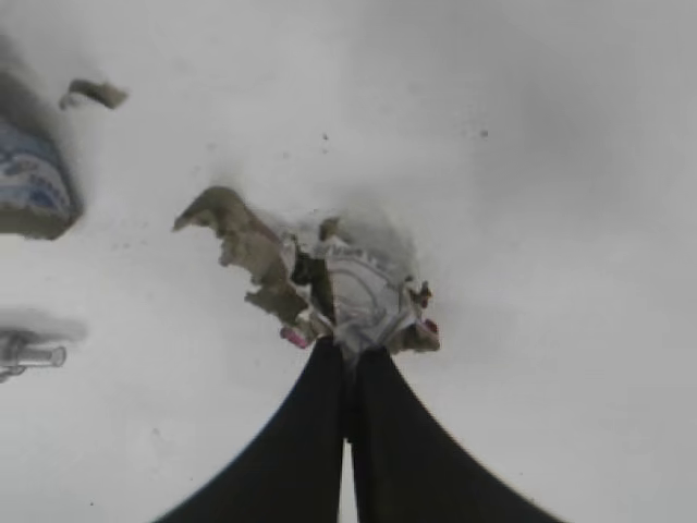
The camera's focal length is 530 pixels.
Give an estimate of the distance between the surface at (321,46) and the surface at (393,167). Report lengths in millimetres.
Best guess: 30 millimetres.

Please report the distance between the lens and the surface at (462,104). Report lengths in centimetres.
The camera is 11.2 centimetres from the surface at (462,104).

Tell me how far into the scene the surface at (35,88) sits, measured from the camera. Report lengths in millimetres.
Roughly 114 millimetres.

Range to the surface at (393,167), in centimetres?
Around 11.9 centimetres.

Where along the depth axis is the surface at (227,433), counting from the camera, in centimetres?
I'd say 16.2 centimetres.

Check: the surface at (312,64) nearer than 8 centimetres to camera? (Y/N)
N

